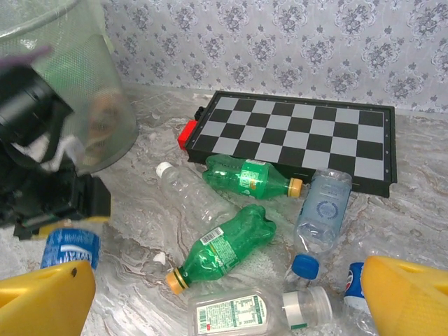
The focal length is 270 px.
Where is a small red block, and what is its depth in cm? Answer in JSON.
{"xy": [192, 124], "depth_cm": 56.5}
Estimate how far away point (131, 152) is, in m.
0.583
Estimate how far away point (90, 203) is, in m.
0.330
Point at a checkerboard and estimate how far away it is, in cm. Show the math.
Pixel: (302, 136)
Edge pixels: (201, 118), (394, 152)
Apparent size = sqrt((394 - 201)^2 + (152 - 118)^2) = 196 px
True size: about 35.0 cm
Depth = focal length * true size / apparent size = 270 * 35.0 / 196 = 48.2 cm
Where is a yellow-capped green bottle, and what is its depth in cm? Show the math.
Pixel: (213, 255)
Edge pixels: (171, 287), (265, 217)
Apparent size = sqrt((265 - 171)^2 + (287 - 217)^2) = 117 px
True size: about 15.3 cm
Depth = focal length * true size / apparent size = 270 * 15.3 / 117 = 35.3 cm
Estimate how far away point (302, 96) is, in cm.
64.0
